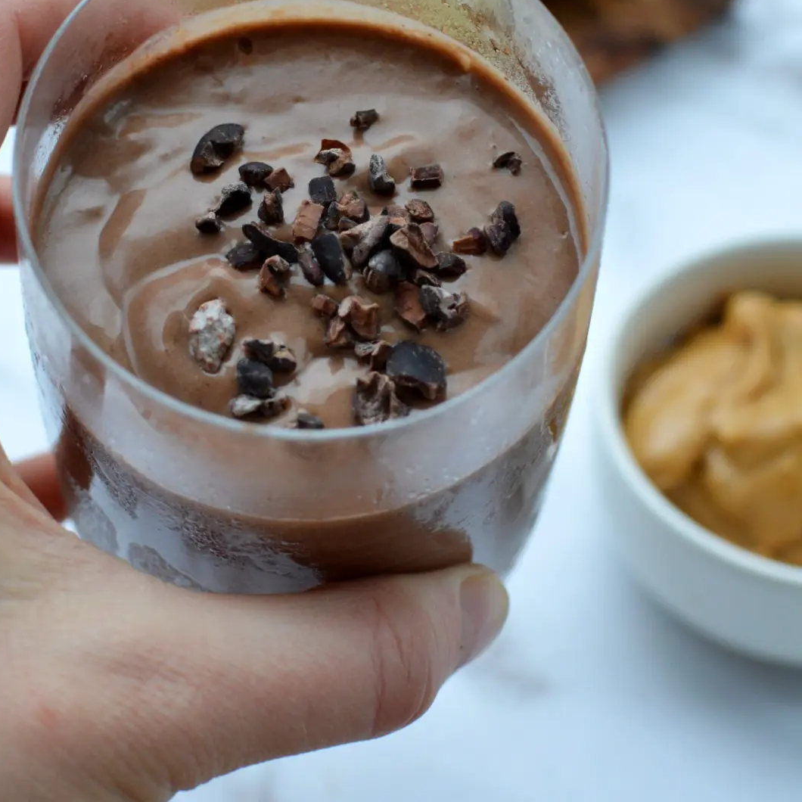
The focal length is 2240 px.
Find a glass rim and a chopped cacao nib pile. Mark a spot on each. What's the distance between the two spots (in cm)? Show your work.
Glass rim: pixel (296, 432), depth ≈ 28.9 cm
Chopped cacao nib pile: pixel (339, 261), depth ≈ 32.4 cm
Difference across the image ≈ 2.2 cm
Depth difference = 32.4 - 28.9 = 3.5 cm
Straight-line distance = sqrt(difference across the image^2 + depth difference^2) = sqrt(2.2^2 + 3.5^2) = 4.1 cm
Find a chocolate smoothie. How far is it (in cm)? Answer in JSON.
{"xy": [311, 277], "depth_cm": 32.5}
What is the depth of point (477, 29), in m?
0.357
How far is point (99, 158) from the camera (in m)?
0.347
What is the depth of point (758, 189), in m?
0.481
